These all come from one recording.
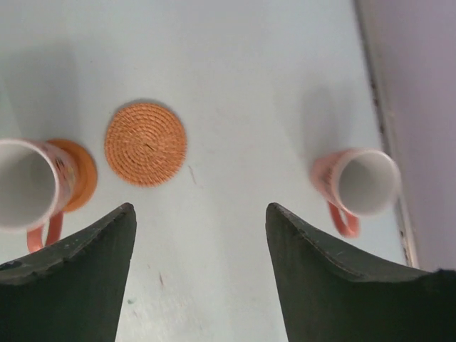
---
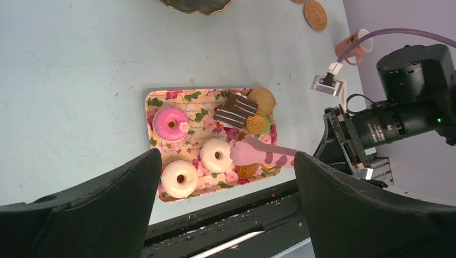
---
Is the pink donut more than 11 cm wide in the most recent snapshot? No.
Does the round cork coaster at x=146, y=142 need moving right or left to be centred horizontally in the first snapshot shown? Right.
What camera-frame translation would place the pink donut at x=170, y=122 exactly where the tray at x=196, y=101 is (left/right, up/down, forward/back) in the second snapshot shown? 4.5 cm to the right, 4.5 cm up and 4.5 cm forward.
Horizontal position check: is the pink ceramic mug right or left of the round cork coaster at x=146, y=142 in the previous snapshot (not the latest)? Right.
